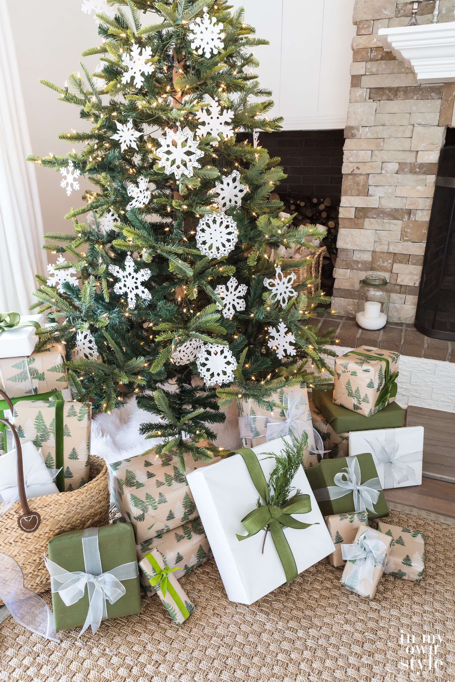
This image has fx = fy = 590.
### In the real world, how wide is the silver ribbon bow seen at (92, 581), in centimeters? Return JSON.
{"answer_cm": 23.0}

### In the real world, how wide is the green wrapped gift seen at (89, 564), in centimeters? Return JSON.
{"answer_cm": 25.7}

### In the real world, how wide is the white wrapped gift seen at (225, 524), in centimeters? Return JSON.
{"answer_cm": 38.3}

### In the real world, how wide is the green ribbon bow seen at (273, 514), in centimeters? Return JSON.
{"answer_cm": 23.1}

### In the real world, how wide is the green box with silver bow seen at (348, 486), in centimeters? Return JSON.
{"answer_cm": 26.2}

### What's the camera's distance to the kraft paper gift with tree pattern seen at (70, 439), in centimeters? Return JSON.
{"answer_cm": 173.6}

